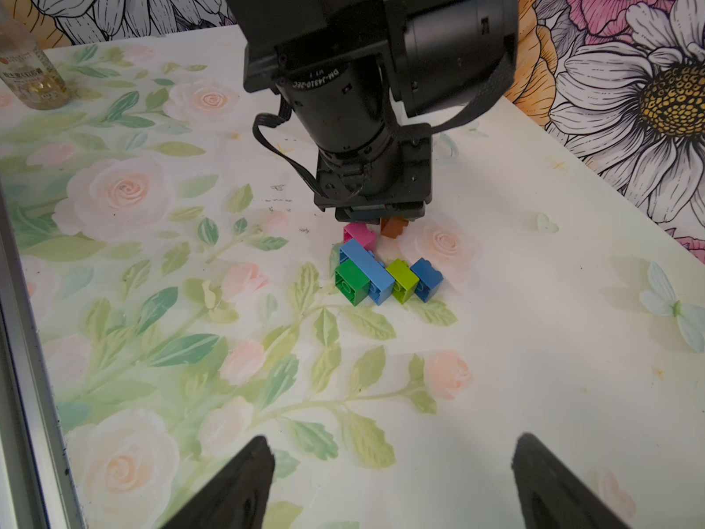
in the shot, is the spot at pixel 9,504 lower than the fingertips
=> Yes.
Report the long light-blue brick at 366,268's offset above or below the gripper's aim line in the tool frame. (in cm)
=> You'd move 4.1 cm down.
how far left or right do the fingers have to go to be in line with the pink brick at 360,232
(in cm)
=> Should be 3.9 cm to the left.
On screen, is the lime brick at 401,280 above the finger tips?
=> Yes.
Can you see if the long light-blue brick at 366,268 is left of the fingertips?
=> Yes
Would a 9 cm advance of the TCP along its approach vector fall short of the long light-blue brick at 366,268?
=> Yes
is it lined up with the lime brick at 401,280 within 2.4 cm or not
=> No
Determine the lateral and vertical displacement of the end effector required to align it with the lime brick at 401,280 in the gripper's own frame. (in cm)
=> The gripper should go 0.6 cm to the right and 5.3 cm down.
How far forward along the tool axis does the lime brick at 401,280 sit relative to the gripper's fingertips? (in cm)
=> 21.0 cm forward.
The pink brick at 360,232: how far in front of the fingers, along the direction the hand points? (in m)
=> Looks like 0.251 m.
